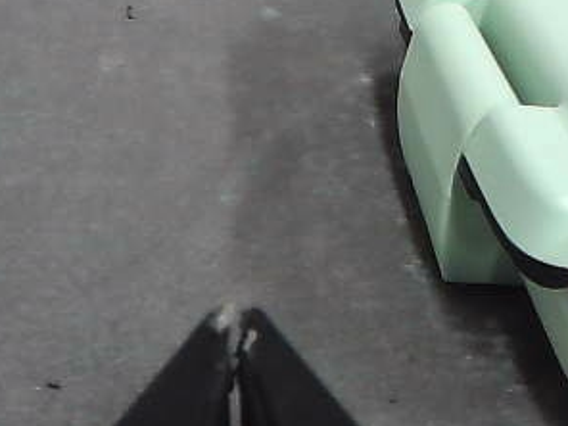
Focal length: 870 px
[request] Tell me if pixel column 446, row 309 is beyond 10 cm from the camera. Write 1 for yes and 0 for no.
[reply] 1
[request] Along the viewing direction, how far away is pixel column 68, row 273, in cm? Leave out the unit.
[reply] 29
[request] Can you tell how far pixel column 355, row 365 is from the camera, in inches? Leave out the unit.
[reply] 11
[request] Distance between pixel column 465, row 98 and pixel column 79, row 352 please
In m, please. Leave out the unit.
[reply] 0.14
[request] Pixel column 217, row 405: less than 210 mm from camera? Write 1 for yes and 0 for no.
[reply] 1
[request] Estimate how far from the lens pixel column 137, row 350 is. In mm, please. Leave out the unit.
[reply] 267
